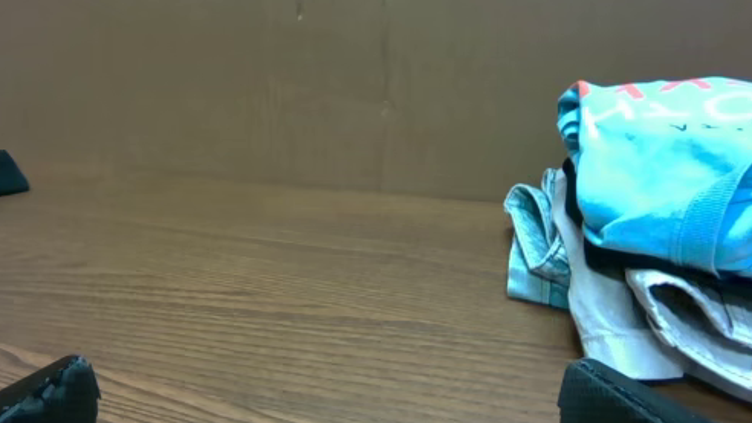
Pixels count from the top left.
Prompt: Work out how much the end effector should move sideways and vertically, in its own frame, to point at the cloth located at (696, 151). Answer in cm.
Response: 22.7 centimetres to the right, then 2.7 centimetres down

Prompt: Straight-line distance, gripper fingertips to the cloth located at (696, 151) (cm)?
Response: 31.7 centimetres

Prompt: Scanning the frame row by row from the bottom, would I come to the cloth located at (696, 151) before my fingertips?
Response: no

